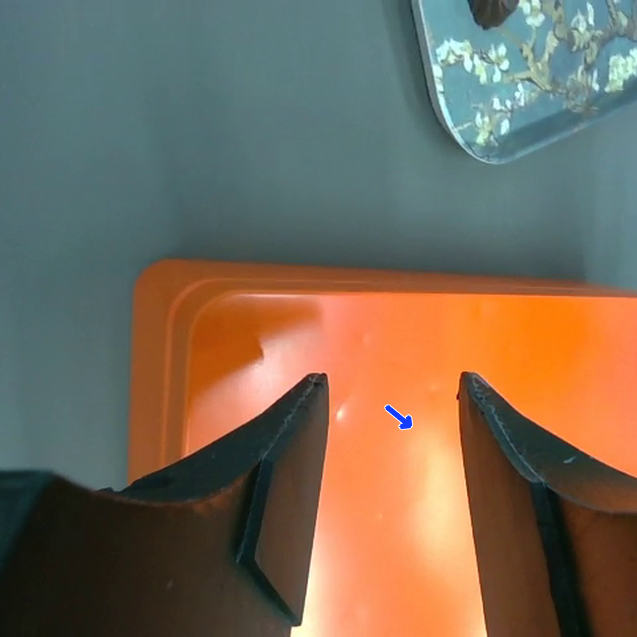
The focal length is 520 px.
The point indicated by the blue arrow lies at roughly 210 millimetres from the camera.
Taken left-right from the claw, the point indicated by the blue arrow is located 7 millimetres right.
